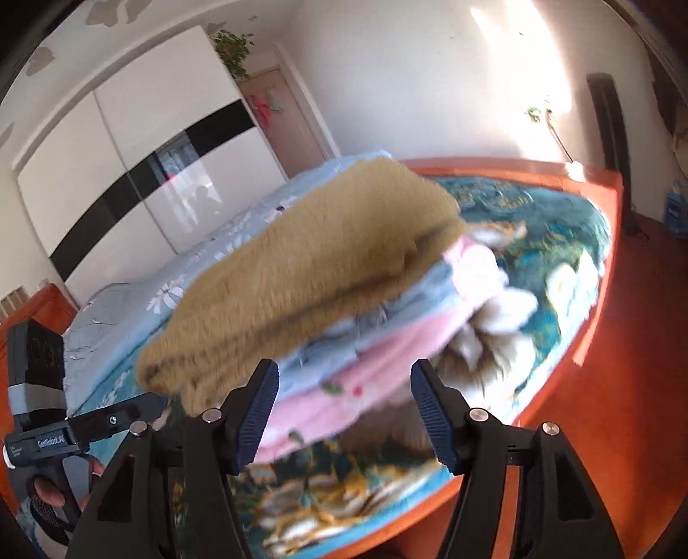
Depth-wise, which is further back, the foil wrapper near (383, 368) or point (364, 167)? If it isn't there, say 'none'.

none

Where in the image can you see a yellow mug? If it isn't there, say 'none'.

none

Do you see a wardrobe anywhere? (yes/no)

Yes

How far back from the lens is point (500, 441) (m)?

Around 0.059 m

